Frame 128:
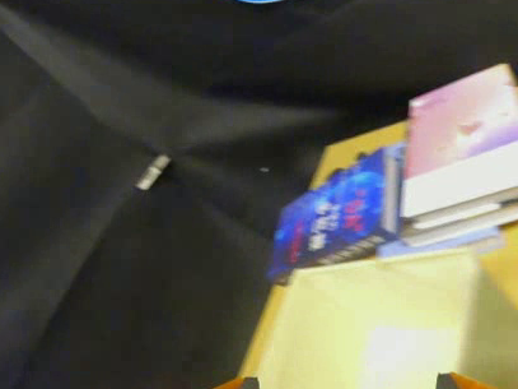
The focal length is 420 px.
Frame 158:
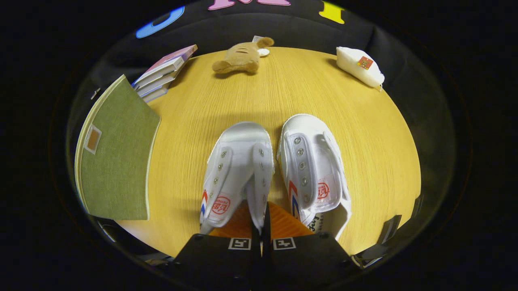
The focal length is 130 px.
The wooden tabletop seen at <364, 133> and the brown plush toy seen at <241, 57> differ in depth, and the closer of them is the wooden tabletop.
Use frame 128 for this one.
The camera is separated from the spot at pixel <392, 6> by 600 mm.
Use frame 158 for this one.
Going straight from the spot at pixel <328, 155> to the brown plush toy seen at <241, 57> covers 321 mm.
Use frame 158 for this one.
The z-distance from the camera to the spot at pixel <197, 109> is 254 mm.
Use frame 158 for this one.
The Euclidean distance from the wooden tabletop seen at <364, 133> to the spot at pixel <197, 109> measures 357 mm.
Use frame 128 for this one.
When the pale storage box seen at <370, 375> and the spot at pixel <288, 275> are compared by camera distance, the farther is the spot at pixel <288, 275>.
